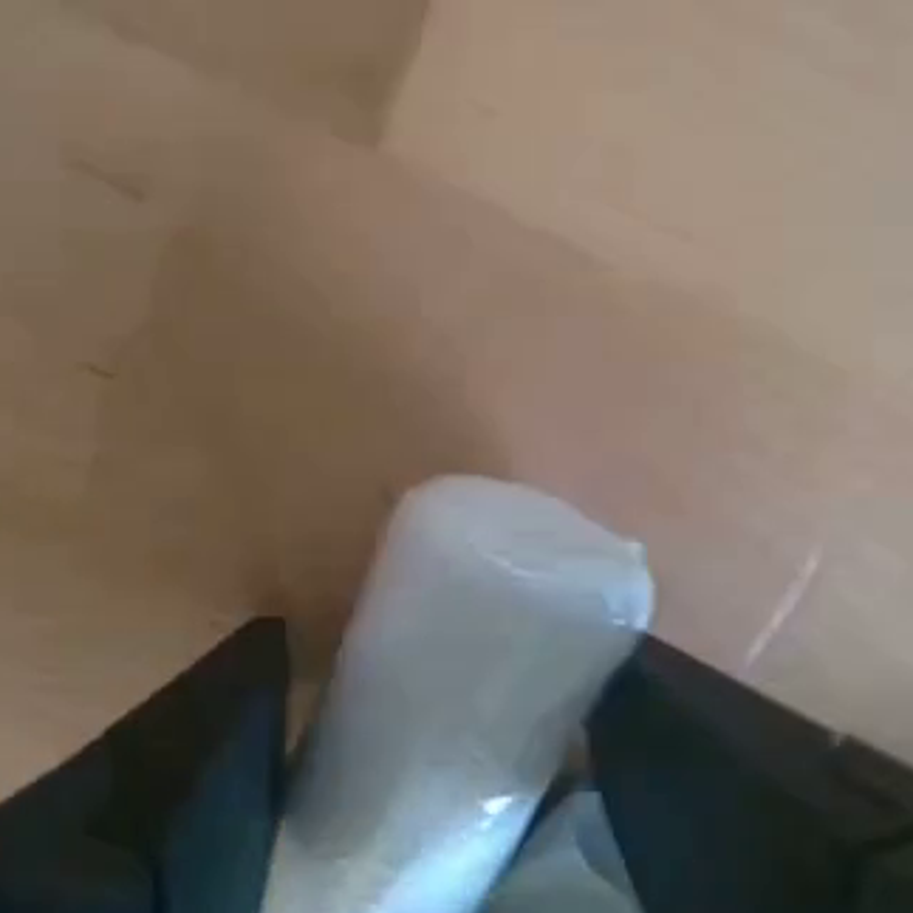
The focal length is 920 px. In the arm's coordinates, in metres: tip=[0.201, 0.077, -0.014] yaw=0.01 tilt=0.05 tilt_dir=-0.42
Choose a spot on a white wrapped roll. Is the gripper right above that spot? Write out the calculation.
White wrapped roll: pixel (459, 705)
Spot straight below the gripper: (417, 664)
Error right in the image ~ 0.000 m
Error up in the image ~ 0.009 m, ignoring height (the point only appears below the landing spot because of the viewpoint)
Image right, in the arm's axes = (cos(yaw), sin(yaw)) = (cos(0.01), sin(0.01)) = (1.000, 0.010)
Image up, in the arm's axes = (-sin(yaw), cos(yaw)) = (-0.010, 1.000)
Move = error right * image right + error up * image up = 0.000 * (1.000, 0.010) + 0.009 * (-0.010, 1.000) = (0.000, 0.009) m
Goal = tip + move = (0.201, 0.077) + (0.000, 0.009) = (0.201, 0.086) m
Length of the move = sqrt(0.000**2 + 0.009**2) = 0.009 m
Lined up (within 0.02 m)? 0.009 < 0.02, so yes
